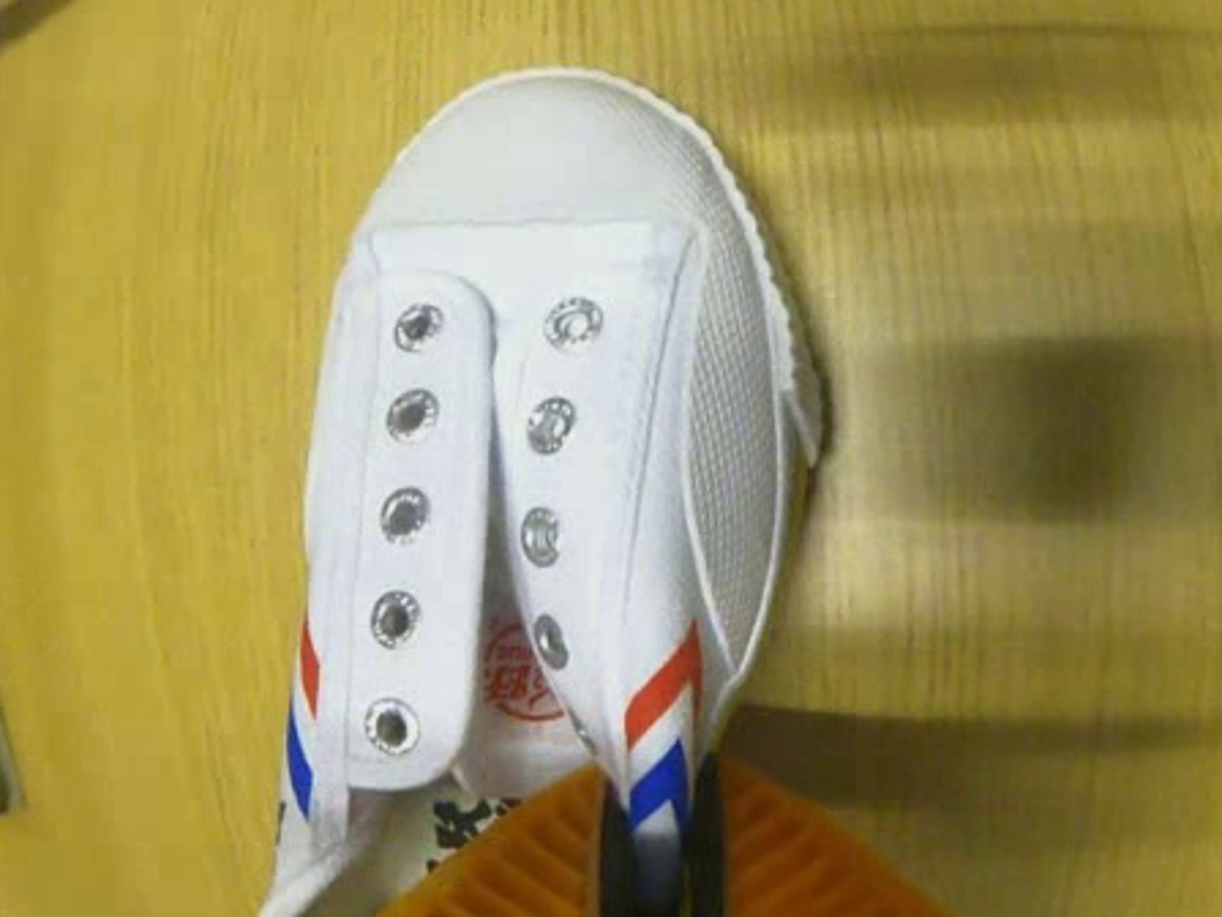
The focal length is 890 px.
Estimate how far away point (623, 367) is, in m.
0.136
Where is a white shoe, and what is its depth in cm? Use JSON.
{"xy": [571, 394], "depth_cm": 13.7}
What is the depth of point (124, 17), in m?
0.226
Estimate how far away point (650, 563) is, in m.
0.128
